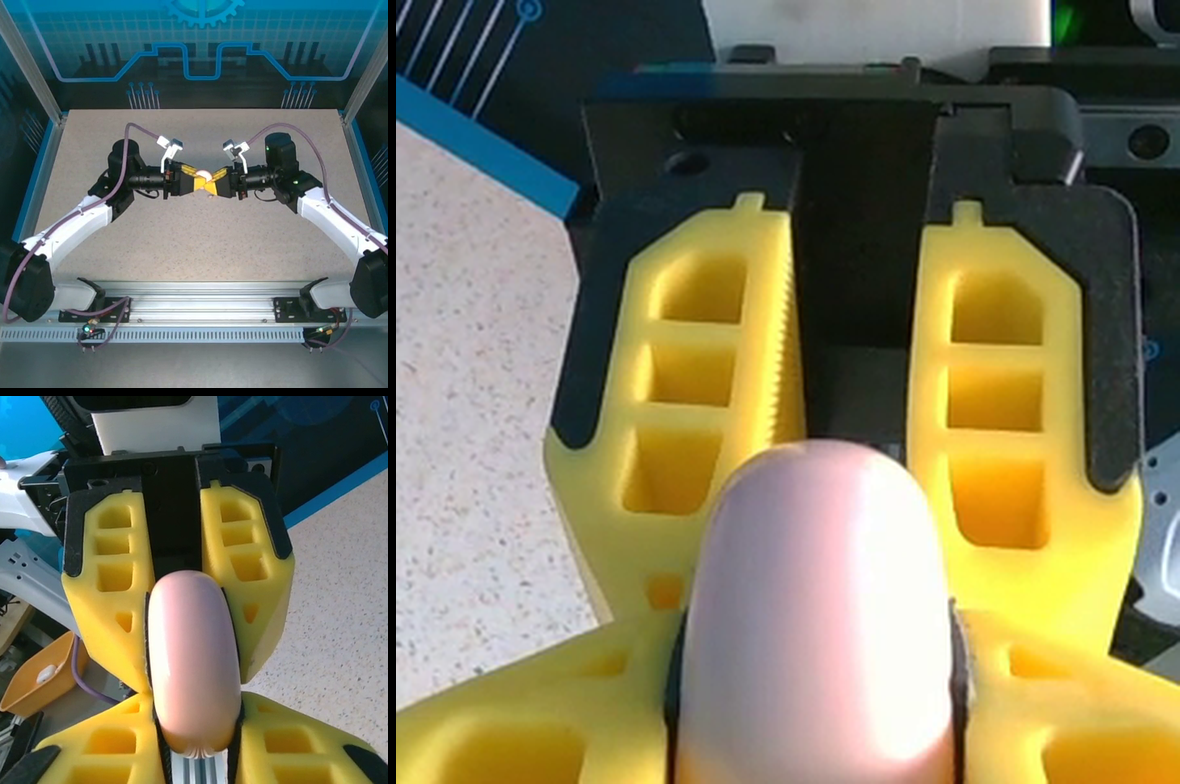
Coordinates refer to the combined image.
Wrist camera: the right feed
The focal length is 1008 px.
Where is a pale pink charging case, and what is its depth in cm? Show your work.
Position in the image: (817, 689)
Edges: (680, 682), (964, 682)
Size in the image = 964 - 680 = 284 px
Physical size ~ 2.0 cm
Depth = focal length * physical size / size in the image = 1008 * 2.0 / 284 = 7.1 cm
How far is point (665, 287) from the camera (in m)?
0.126
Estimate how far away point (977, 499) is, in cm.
11.3
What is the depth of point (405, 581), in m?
0.418
